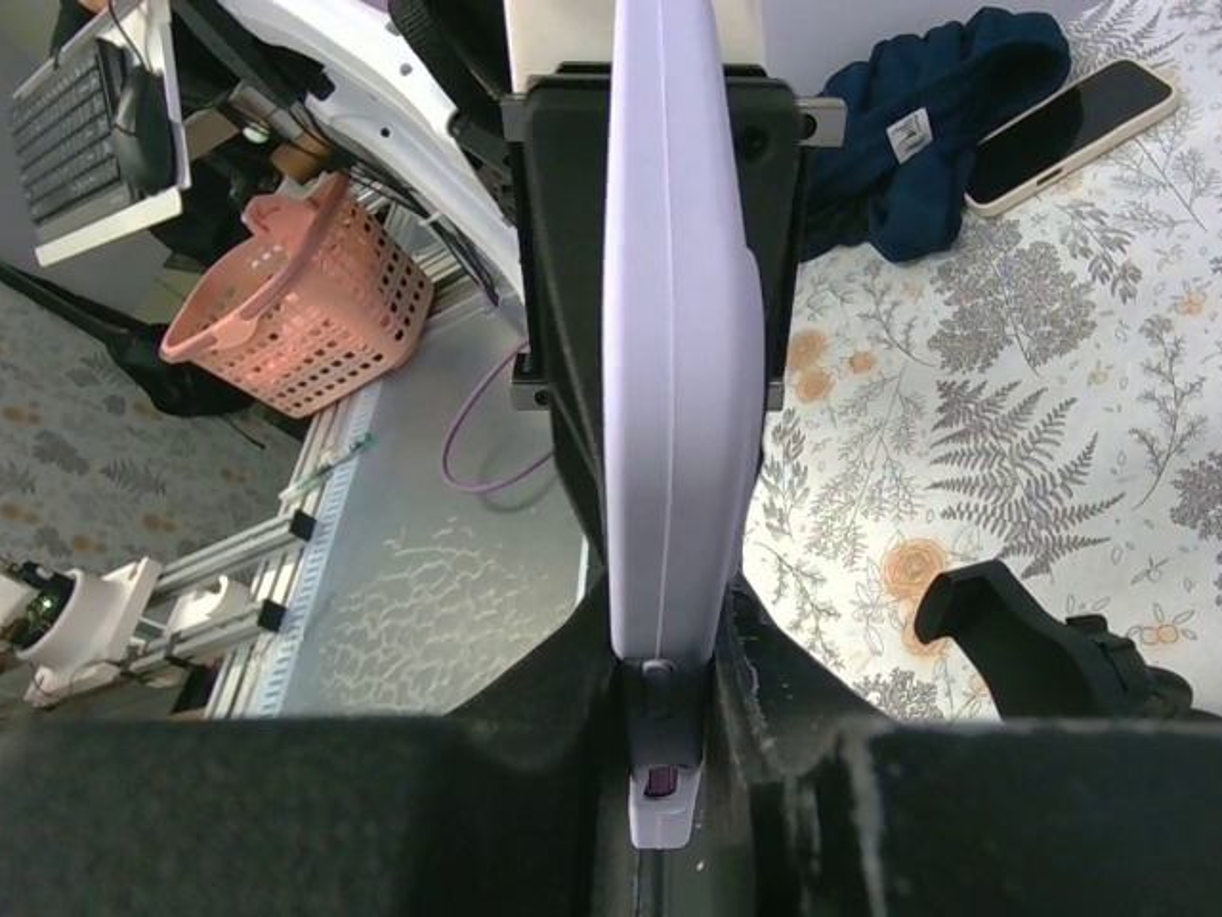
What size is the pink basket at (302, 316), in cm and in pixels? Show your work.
Actual size ≈ 25.5 cm
Opposite edges: (254, 394), (370, 217)
Size in pixels = √((370 − 254)² + (394 − 217)²) = 212 px
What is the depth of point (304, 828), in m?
0.032
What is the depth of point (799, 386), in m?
0.618
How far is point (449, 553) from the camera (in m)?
0.734
